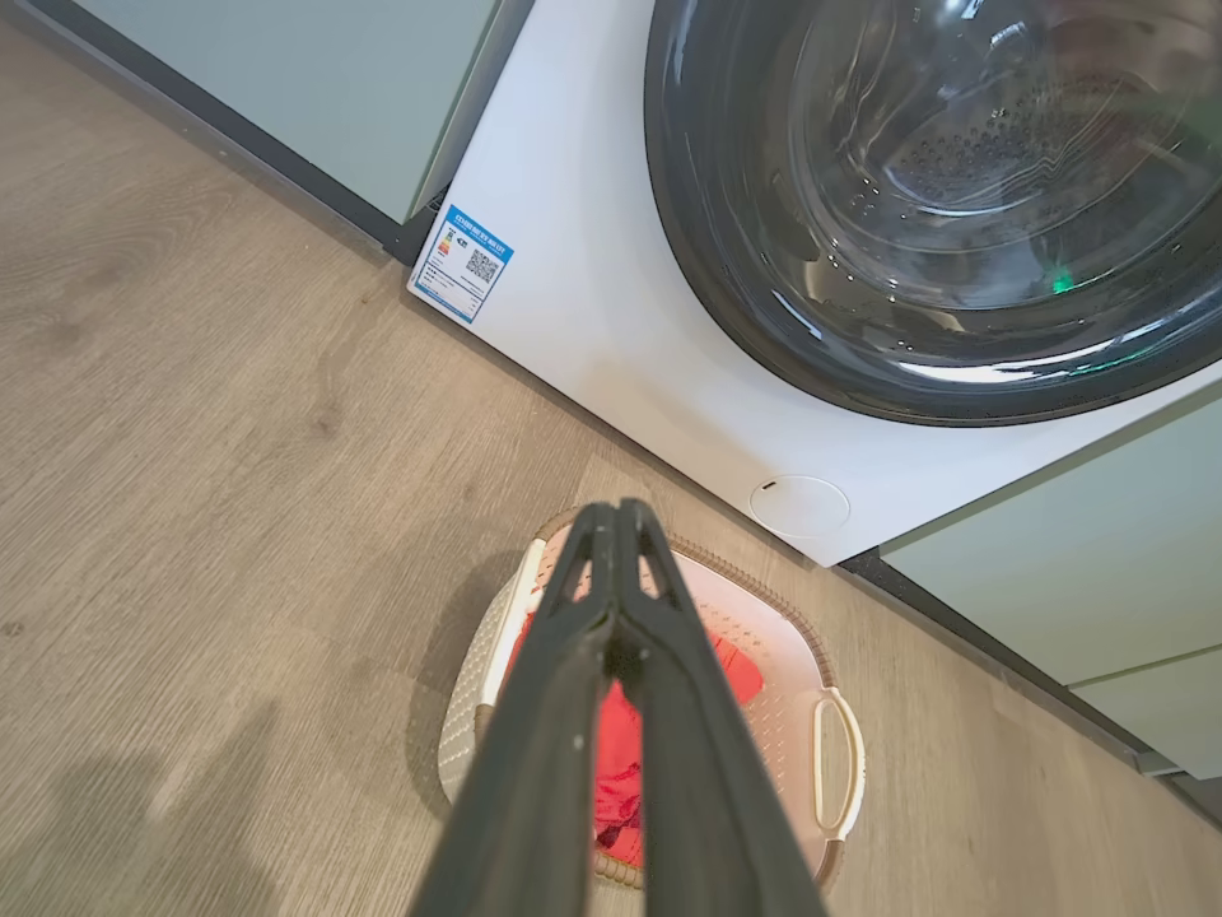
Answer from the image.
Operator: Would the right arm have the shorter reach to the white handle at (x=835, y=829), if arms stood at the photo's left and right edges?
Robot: Yes.
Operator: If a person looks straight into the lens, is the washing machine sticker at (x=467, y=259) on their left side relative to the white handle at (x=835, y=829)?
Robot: No.
